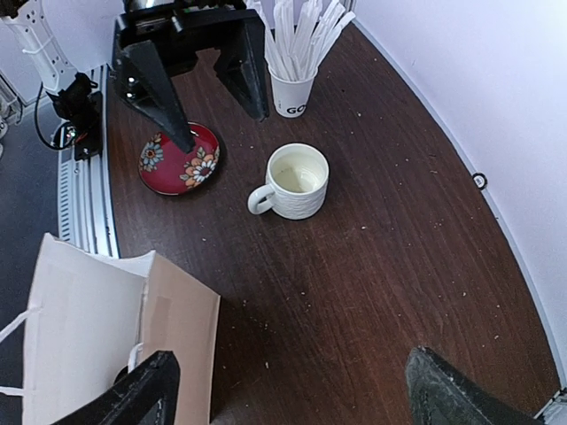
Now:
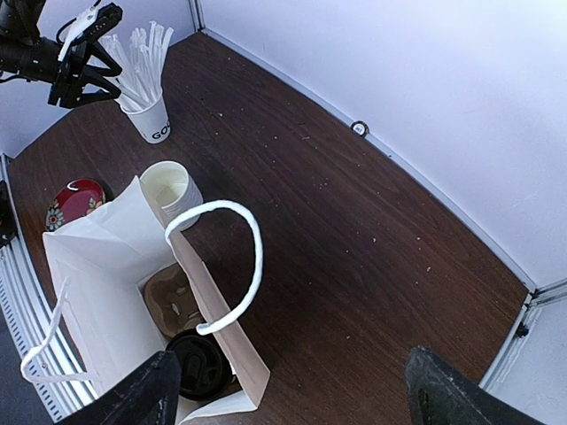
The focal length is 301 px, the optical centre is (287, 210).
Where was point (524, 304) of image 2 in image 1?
[553, 397]
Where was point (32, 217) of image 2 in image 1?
[124, 141]
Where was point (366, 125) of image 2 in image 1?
[486, 179]
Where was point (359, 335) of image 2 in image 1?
hidden
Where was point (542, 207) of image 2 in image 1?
out of view
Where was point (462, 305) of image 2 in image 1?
[508, 379]
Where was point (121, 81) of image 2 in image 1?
[280, 43]
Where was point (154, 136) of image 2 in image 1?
[289, 110]
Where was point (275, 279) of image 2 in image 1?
[369, 300]
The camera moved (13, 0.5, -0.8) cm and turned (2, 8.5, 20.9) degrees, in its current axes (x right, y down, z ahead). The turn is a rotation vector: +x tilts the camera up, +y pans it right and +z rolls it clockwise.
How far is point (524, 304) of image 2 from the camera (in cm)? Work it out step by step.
Same point in image 1: (553, 397)
Lens distortion: too large to triangulate
Depth ≈ 45.9 cm
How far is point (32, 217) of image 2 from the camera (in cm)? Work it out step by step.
Same point in image 1: (124, 141)
Lens distortion: too large to triangulate
Depth ≈ 50.3 cm
